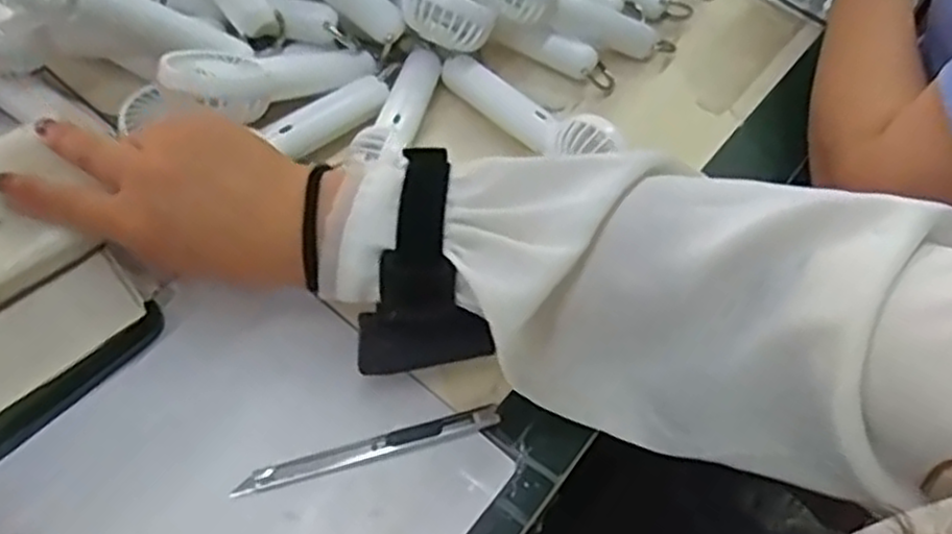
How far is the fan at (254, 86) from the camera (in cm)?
46.5
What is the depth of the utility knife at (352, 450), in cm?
40.0
